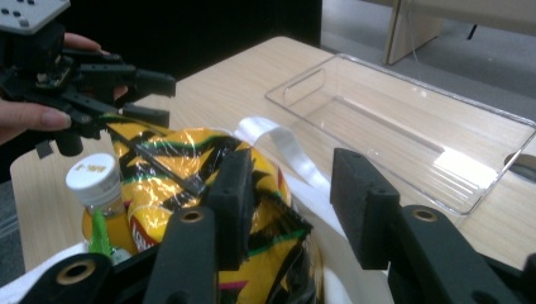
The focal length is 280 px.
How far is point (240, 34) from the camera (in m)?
1.421
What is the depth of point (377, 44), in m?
1.900
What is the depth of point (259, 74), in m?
0.557
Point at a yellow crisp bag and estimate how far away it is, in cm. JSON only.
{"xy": [278, 278], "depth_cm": 12.0}
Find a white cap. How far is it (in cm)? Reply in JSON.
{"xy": [91, 179], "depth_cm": 16.0}
